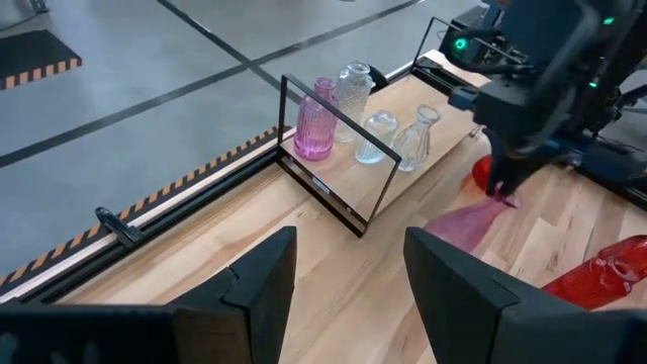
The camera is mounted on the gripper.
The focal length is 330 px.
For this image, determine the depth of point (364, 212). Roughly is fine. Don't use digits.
Nineteen inches
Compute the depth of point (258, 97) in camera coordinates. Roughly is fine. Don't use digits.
Eighty inches
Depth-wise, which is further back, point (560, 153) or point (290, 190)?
Point (290, 190)
